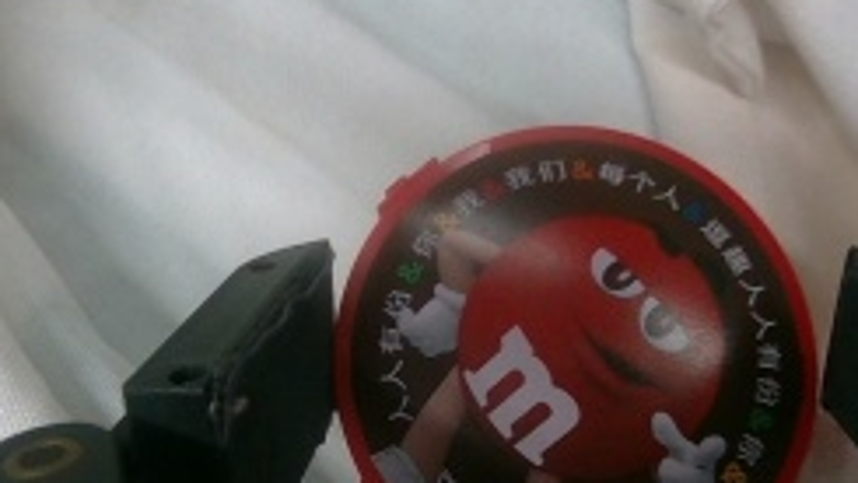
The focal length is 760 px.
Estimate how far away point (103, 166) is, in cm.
17.7
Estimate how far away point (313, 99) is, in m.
0.184
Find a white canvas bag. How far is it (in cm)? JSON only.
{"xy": [113, 106], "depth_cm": 18.0}
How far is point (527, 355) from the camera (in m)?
0.096
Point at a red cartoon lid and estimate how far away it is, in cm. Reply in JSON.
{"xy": [572, 369], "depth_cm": 9.6}
